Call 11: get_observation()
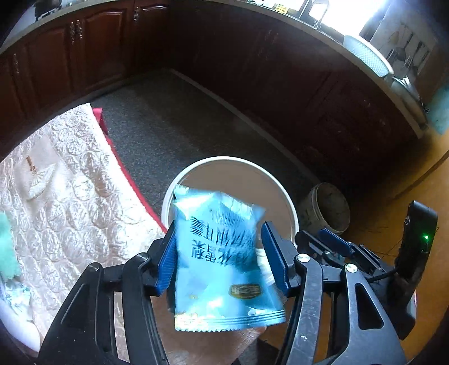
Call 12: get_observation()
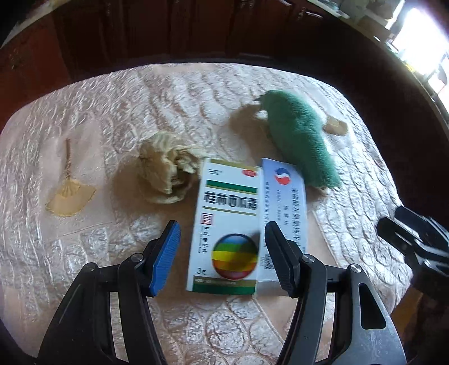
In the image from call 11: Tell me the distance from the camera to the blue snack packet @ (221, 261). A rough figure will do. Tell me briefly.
Depth: 10 cm.
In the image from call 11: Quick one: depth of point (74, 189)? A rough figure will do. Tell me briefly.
Roughly 16 cm.
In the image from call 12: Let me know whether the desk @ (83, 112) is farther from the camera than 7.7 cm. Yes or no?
Yes.
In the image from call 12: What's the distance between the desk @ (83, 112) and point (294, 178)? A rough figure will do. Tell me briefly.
Approximately 27 cm.
